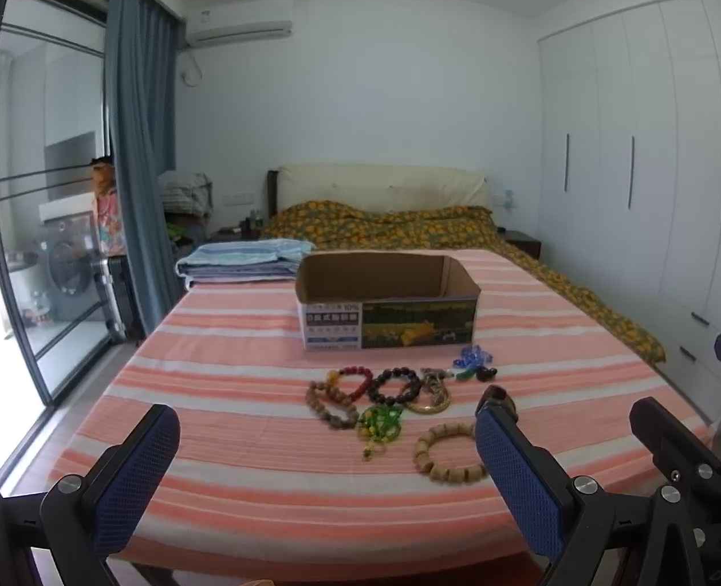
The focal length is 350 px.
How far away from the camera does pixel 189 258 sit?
31.93 inches

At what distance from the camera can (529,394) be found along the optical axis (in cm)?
43.3

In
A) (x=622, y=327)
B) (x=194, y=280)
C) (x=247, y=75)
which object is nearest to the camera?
(x=194, y=280)

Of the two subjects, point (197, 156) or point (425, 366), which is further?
point (197, 156)

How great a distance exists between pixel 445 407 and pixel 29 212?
10.864 ft

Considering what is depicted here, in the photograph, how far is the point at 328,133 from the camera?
101.69 inches

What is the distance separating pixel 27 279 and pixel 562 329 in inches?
132.37

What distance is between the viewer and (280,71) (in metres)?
2.362

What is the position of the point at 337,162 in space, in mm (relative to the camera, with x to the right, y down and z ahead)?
(-171, -1035, 2668)

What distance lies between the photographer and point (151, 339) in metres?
0.534

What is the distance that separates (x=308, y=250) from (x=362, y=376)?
0.517 meters

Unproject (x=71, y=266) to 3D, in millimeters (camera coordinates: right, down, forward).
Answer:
(-2061, -222, 1919)

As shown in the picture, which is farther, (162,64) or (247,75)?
(247,75)

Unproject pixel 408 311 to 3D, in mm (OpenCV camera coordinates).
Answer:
(72, 27, 524)

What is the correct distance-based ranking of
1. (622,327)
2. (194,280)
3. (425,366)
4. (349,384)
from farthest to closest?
(622,327) > (194,280) > (425,366) > (349,384)

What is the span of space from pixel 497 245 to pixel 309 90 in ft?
6.042

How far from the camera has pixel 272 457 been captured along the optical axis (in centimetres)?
32.7

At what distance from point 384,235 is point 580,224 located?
1.595m

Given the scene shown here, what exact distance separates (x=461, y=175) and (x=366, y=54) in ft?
4.086

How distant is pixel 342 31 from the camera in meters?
2.282

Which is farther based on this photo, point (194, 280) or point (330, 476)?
point (194, 280)

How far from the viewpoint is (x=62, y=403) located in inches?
51.00

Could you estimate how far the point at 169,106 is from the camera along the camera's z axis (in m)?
2.249
